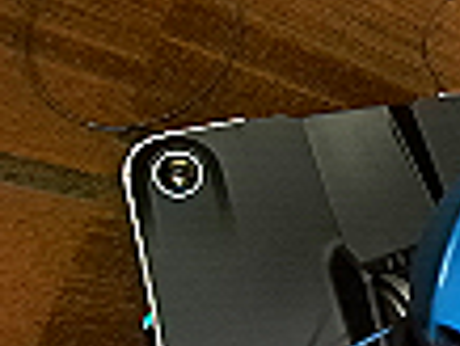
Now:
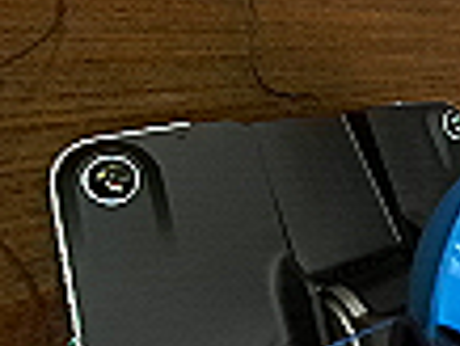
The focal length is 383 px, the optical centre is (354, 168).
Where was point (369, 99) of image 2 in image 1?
hidden
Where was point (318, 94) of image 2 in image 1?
hidden
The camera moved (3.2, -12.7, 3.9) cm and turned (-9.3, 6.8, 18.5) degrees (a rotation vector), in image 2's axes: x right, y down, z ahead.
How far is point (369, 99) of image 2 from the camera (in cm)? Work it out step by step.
Same point in image 1: hidden, so can't triangulate
Depth ~ 98.0 cm
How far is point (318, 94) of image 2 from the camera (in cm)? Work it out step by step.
Same point in image 1: hidden, so can't triangulate
Depth ~ 91.5 cm
